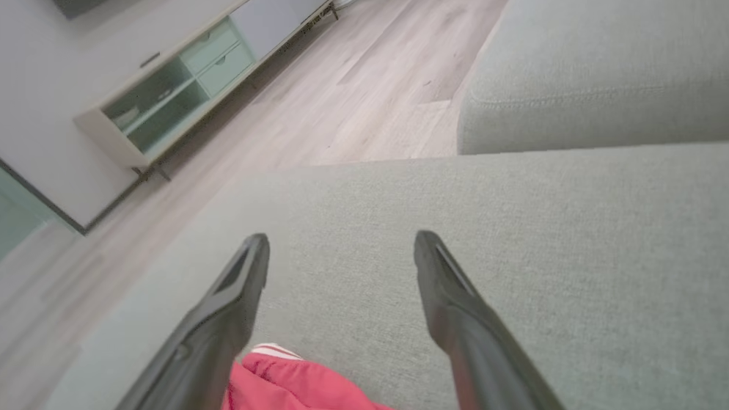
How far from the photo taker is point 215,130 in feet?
7.379

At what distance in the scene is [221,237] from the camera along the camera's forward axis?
500 millimetres

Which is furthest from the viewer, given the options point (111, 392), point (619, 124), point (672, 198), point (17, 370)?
point (17, 370)

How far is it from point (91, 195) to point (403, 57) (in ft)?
5.964

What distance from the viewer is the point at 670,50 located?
0.424m

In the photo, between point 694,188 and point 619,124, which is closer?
point 694,188

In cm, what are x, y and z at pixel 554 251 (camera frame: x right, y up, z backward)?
(13.4, -3.3, -26.5)

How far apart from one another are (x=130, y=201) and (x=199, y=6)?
137.5cm

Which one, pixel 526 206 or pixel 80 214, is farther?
pixel 80 214

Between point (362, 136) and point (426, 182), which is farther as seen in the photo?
point (362, 136)

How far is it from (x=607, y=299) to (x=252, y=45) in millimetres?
2492

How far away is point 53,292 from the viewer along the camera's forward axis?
152.8cm

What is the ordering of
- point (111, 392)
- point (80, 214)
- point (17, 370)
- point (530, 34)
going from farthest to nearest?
point (80, 214)
point (17, 370)
point (530, 34)
point (111, 392)

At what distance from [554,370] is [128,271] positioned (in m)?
1.569

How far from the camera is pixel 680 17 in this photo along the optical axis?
44.2 centimetres

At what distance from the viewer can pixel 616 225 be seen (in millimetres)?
263

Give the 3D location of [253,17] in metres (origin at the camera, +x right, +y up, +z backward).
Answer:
(-0.712, 1.198, -2.277)

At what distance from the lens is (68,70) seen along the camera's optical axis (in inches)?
69.23

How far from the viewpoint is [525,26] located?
60.1 centimetres

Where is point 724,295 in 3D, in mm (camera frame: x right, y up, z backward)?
(197, -49, -202)

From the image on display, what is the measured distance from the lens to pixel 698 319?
199 mm

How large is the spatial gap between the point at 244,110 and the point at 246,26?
0.526m

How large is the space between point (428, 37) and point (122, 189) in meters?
1.880
